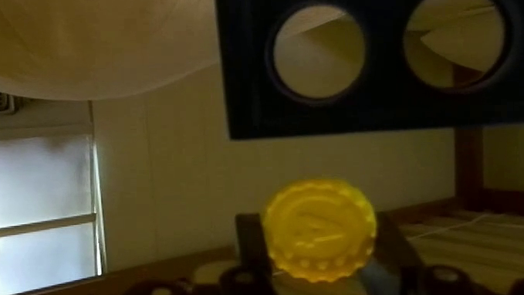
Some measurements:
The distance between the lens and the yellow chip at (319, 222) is 16 cm.
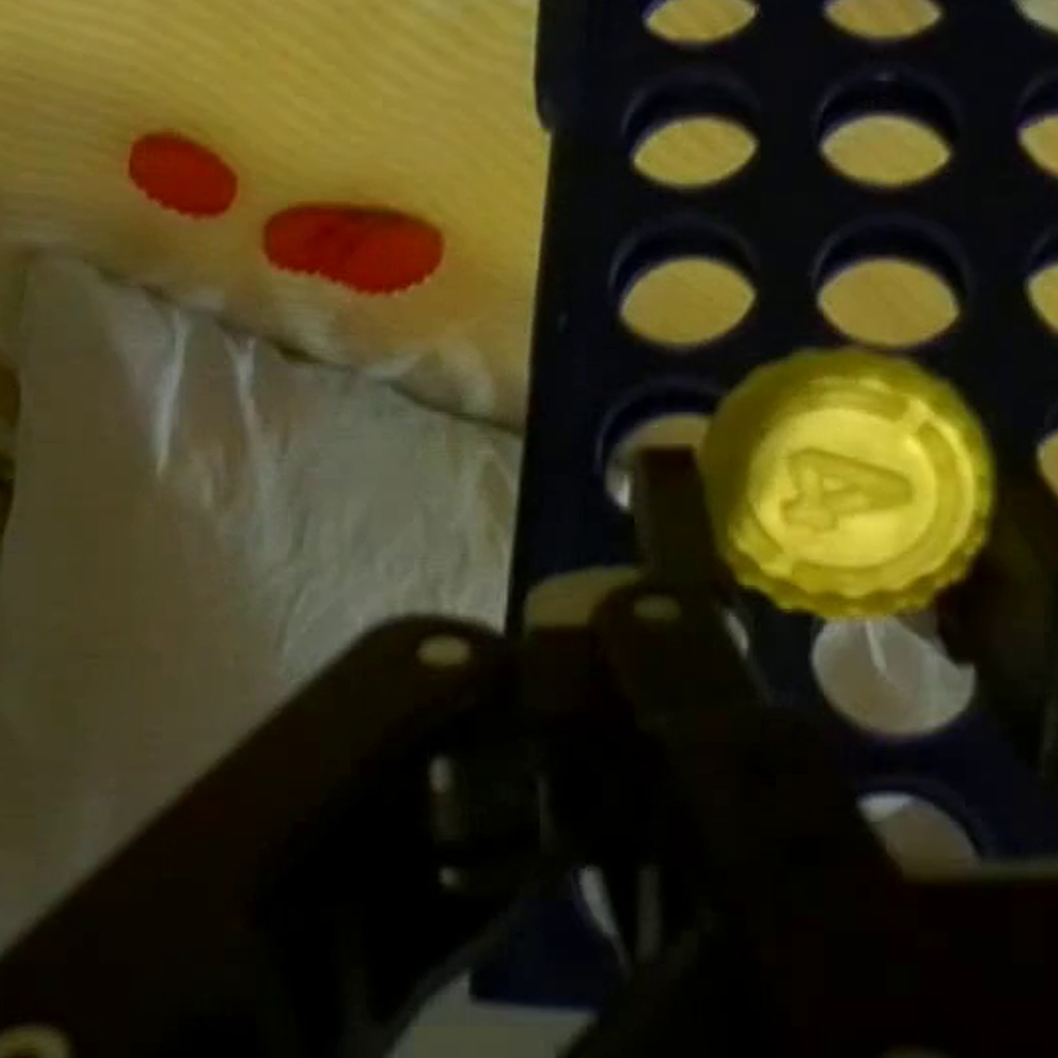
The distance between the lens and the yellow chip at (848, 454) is 16 cm.
